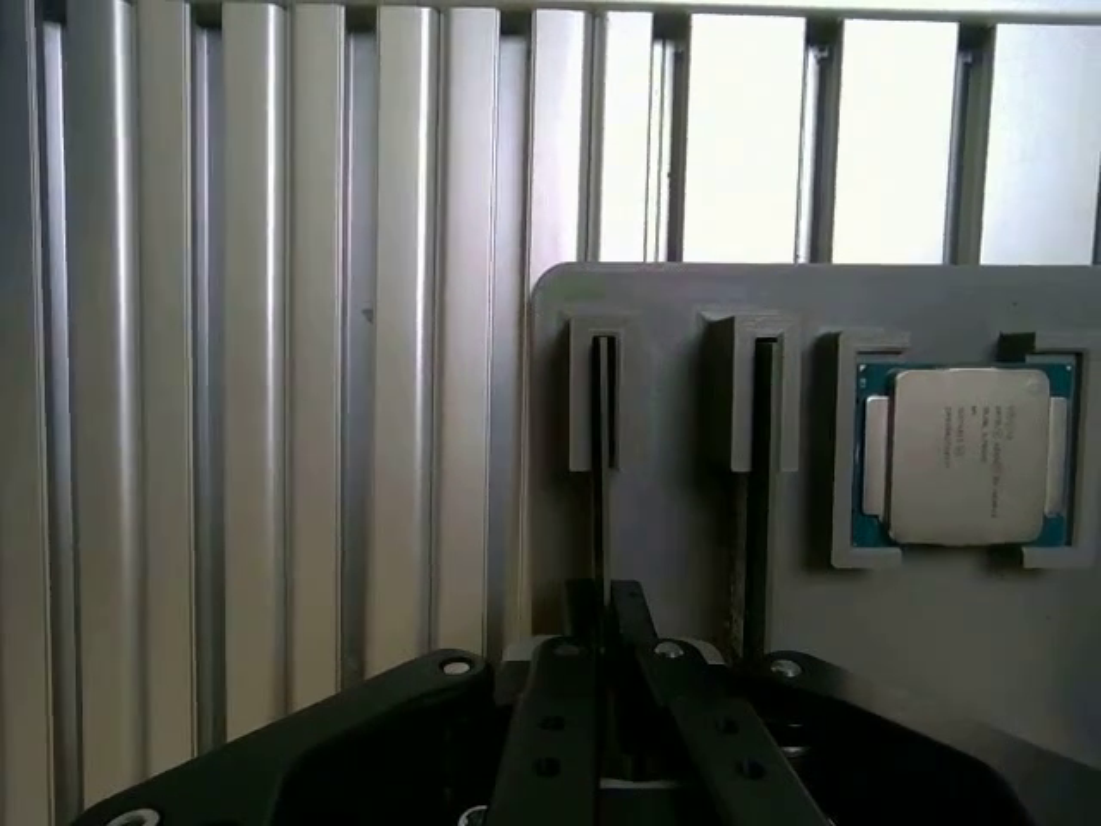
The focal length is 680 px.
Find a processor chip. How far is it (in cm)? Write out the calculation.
Position in the image: (969, 425)
Edges: (965, 544), (972, 368)
Size in pixels = √((972 - 965)² + (544 - 368)²) = 176 px
Actual size ≈ 4.2 cm
Depth = focal length × actual size / size in pixels = 680 × 4.2 / 176 = 16.2 cm
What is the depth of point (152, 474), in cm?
18.2
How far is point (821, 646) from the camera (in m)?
0.178
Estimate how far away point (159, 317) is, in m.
0.180
